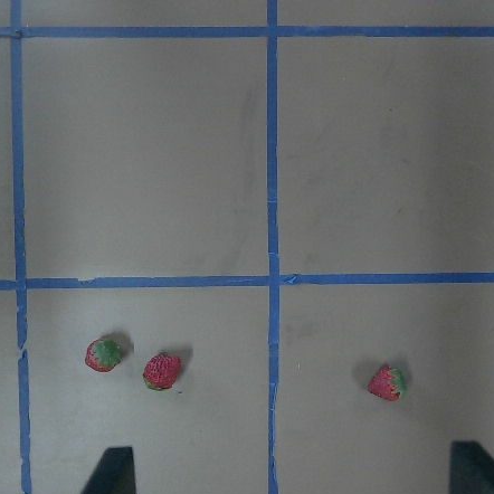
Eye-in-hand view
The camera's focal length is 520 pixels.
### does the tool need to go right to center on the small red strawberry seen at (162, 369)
no

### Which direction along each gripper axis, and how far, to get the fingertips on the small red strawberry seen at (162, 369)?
left by 96 mm, then down by 68 mm, then forward by 315 mm

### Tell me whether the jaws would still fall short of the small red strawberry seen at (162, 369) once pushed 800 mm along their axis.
no

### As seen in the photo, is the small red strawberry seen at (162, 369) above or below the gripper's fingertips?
above

